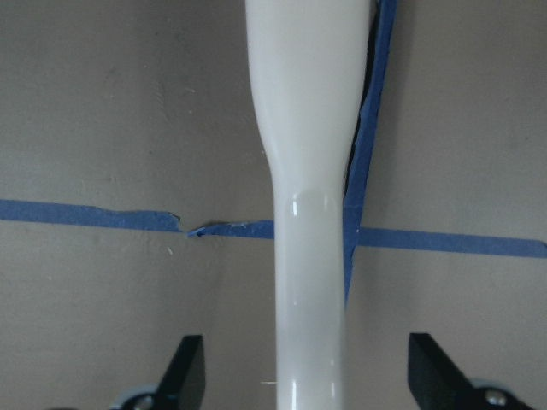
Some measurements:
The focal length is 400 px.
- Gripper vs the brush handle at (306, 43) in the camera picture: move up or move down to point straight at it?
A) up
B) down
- A
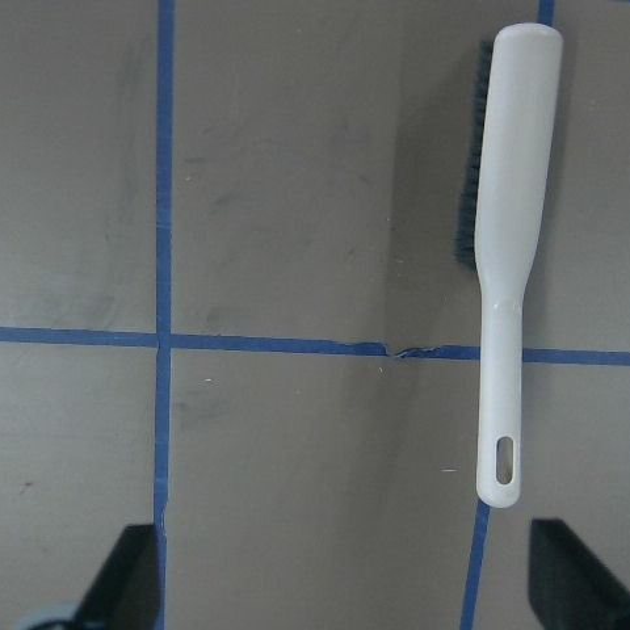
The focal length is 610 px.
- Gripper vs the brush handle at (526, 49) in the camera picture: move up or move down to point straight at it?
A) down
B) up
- B
